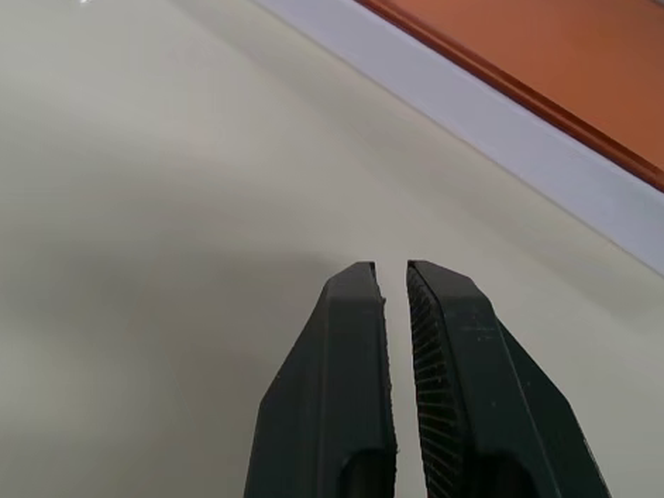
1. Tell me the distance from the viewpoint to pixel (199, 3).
Approx. 18.4 cm
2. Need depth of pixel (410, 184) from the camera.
Approx. 15.6 cm
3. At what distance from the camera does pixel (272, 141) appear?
Approx. 15.7 cm
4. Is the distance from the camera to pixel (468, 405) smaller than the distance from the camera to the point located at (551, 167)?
Yep
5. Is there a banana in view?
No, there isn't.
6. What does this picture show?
A dark two-fingered gripper is held over a pale, glossy surface, with a white strip and an orange-brown area at the upper right.
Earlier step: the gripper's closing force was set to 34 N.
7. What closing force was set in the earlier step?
The closing force was set to 34 N.
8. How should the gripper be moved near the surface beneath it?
Slowly, to avoid scratching it.
